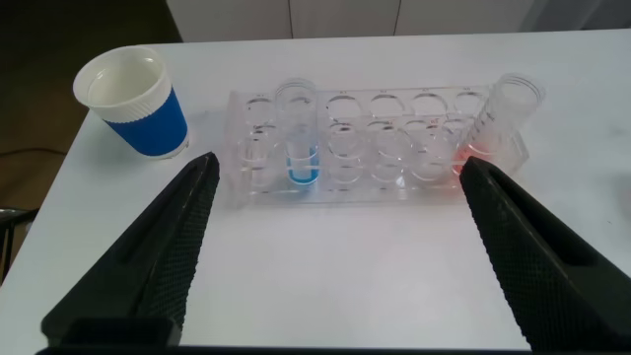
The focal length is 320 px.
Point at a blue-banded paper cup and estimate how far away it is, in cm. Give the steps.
Position in the image: (121, 87)
Endpoints: (114, 129), (165, 70)
Size in pixels = √((165 − 114)² + (129 − 70)²) = 78 px
True size ≈ 7.1 cm
Distance from the camera = focal length × true size ÷ size in pixels = 320 × 7.1 ÷ 78 = 29.1 cm
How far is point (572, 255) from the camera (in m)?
0.077
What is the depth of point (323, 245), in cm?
28.1
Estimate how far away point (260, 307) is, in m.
0.257
